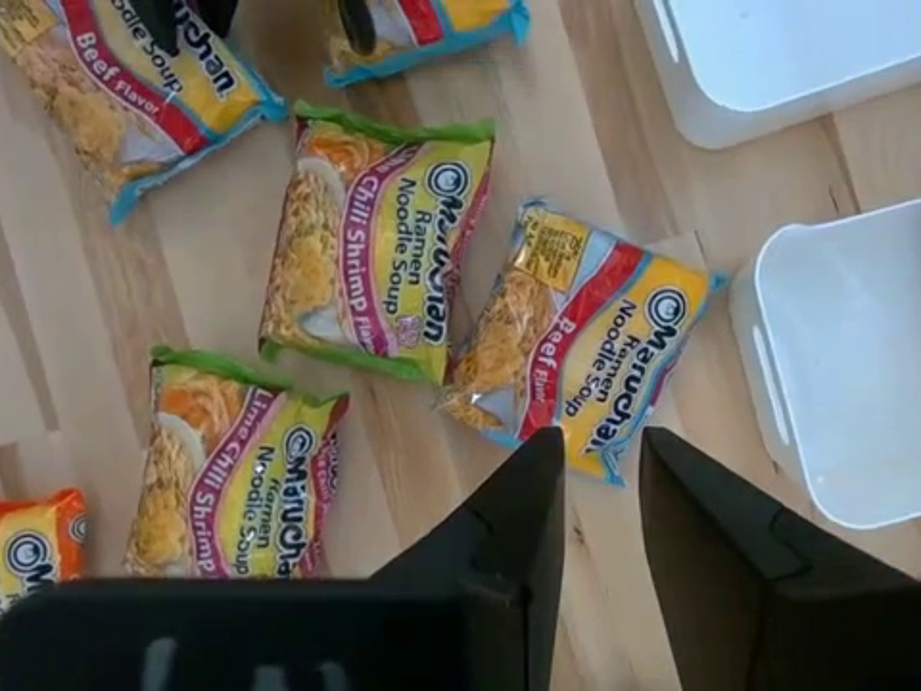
what's the side-to-side gap from the fingers to the white trays seen at (883, 384)
Measure in metres. Use signs: + is right.
+0.181

After going 0.3 m forward, am I still short of the white trays seen at (883, 384)? Yes or no?
no

